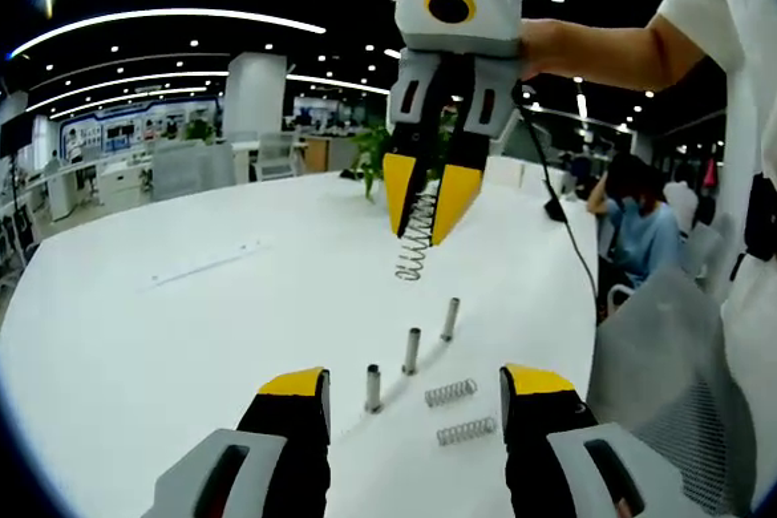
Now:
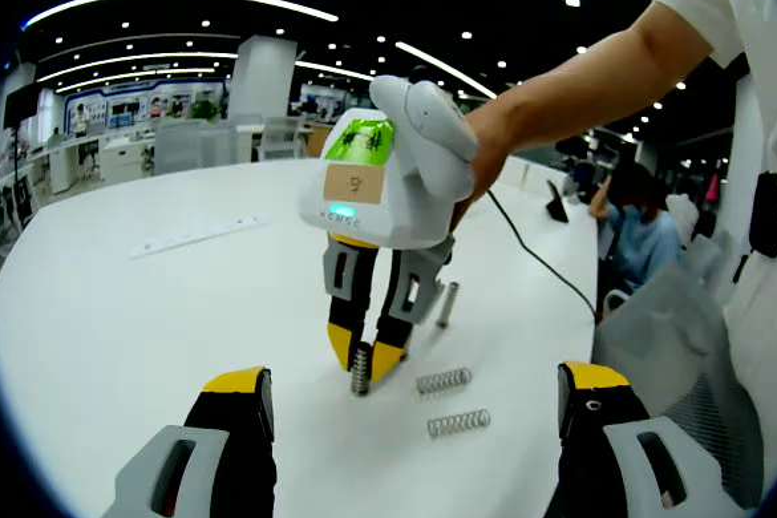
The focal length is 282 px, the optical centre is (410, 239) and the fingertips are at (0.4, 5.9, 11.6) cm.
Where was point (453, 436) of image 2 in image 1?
[462, 444]
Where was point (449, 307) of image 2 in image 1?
[452, 321]
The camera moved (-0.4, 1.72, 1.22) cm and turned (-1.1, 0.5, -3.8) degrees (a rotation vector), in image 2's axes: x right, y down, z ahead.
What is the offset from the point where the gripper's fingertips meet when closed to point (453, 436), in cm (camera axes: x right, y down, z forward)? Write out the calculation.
In image 1: (462, 444)
Lens distortion: too large to triangulate
Depth ≈ 19.0 cm
Right of the camera ≈ 3.6 cm
Down from the camera ≈ 16.4 cm
Offset = (right, down, depth) - fingertips = (3.6, 16.4, 19.0) - (0.4, 5.9, 11.6) = (3.2, 10.5, 7.4) cm
Would the fingertips close on that exact spot? no
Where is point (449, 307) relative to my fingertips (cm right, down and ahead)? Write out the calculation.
In image 1: (452, 321)
Lens distortion: too large to triangulate
Depth ≈ 31.5 cm
Right of the camera ≈ 4.4 cm
Down from the camera ≈ 7.8 cm
Offset = (right, down, depth) - fingertips = (4.4, 7.8, 31.5) - (0.4, 5.9, 11.6) = (4.0, 1.9, 19.9) cm
Would the fingertips close on that exact spot? no
